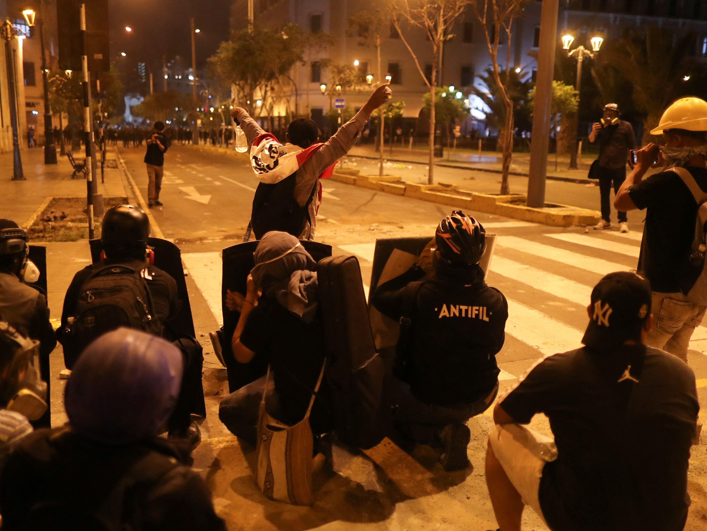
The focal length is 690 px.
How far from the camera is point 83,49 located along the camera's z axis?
839cm

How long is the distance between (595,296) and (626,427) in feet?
1.43

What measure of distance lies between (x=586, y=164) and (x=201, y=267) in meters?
30.4

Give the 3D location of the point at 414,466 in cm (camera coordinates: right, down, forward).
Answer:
(33, 107, 369)

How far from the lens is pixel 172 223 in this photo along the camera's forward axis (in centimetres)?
1235

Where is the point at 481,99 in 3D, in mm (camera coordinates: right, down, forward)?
(11044, -14355, 59733)

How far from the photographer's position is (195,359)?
3778 mm

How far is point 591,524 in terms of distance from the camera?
2309 mm

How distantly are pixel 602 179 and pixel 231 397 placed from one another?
916 cm

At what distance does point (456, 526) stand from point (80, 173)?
22475 millimetres

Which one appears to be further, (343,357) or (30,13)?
(30,13)

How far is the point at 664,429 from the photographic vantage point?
7.35 feet

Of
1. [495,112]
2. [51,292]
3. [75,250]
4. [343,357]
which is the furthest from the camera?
[495,112]

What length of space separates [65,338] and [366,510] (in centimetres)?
162

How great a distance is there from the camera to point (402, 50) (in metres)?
60.7

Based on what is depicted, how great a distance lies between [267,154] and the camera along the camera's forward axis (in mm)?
4822

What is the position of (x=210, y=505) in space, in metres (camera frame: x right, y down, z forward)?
(-0.33, 0.54, 1.57)

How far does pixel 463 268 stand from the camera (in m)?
3.28

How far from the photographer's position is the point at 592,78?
4593 centimetres

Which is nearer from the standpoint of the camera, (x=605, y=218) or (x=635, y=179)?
(x=635, y=179)

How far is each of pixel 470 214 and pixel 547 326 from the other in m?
7.34

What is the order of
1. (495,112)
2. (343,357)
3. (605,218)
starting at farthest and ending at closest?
(495,112), (605,218), (343,357)

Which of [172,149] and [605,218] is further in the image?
[172,149]
